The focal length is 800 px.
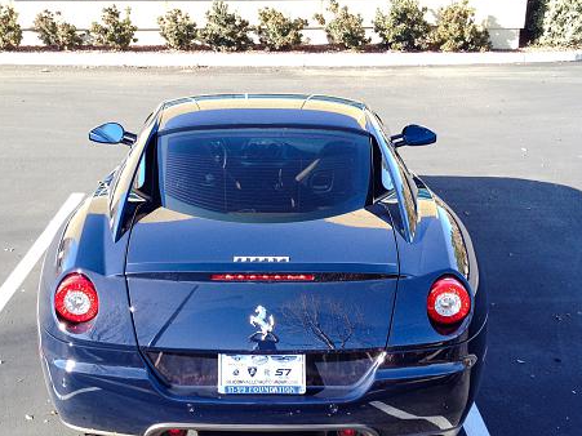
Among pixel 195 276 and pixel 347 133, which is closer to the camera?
pixel 195 276

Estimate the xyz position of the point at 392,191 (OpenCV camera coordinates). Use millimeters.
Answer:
(480, -124, 3817)

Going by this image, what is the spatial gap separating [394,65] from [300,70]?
190 cm

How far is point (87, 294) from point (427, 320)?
1.34 meters

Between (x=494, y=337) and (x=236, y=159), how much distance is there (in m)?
2.04

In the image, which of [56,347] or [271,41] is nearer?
[56,347]

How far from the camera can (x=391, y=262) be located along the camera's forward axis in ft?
10.5

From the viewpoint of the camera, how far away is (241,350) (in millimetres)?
2992

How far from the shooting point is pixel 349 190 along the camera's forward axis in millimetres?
3773

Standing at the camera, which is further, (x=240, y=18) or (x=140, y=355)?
(x=240, y=18)

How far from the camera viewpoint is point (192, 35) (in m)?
16.0

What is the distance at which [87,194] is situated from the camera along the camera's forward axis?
748 cm

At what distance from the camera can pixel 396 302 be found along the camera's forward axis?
3110mm

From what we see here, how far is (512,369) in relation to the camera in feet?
14.7

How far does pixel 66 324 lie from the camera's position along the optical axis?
3153mm

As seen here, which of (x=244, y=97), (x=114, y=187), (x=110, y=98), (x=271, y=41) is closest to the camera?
(x=114, y=187)

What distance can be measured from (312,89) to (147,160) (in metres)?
9.20

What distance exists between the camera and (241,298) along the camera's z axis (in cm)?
303

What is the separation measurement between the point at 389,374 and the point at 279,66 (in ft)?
41.6

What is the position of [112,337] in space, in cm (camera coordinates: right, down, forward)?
(-68, 46, 305)

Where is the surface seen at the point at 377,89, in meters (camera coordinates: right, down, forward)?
(1.37, -2.04, 12.89)

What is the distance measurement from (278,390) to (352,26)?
532 inches

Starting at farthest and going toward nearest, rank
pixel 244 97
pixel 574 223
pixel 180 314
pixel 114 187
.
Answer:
pixel 574 223 > pixel 244 97 > pixel 114 187 > pixel 180 314
